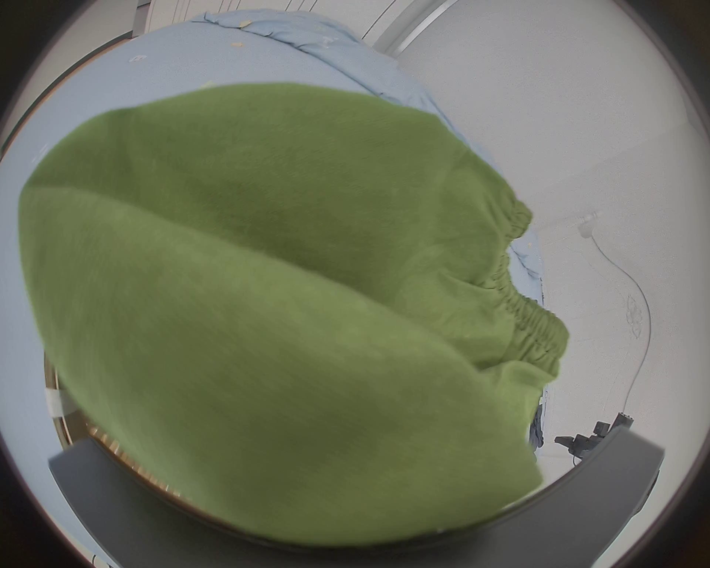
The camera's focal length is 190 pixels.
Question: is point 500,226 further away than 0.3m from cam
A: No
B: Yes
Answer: A

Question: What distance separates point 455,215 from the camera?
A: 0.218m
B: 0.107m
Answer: B

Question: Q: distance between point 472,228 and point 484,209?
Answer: 0.016m.

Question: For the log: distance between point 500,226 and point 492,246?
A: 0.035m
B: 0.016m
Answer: B

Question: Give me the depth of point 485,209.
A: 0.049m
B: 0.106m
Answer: B

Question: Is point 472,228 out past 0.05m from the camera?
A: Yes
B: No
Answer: A

